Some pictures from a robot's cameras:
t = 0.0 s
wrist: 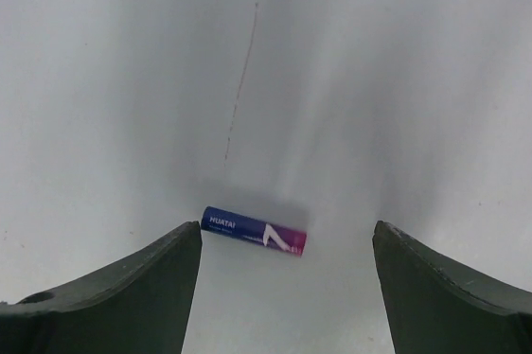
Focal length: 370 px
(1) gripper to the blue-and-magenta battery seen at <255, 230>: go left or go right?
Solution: Left.
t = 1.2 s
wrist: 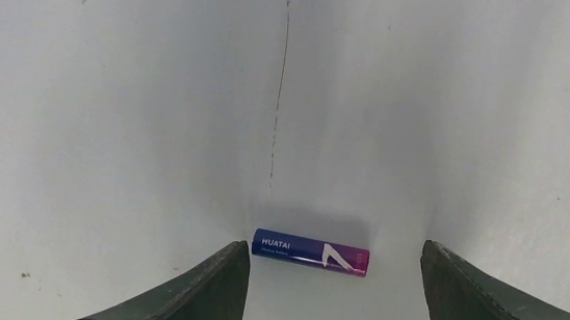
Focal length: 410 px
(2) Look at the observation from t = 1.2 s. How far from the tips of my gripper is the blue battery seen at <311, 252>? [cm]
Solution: 0.8 centimetres.
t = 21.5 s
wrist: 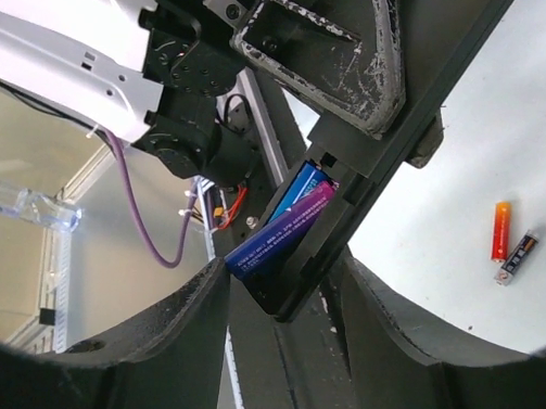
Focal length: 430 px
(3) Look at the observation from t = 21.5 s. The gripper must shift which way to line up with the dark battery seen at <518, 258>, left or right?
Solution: Right.
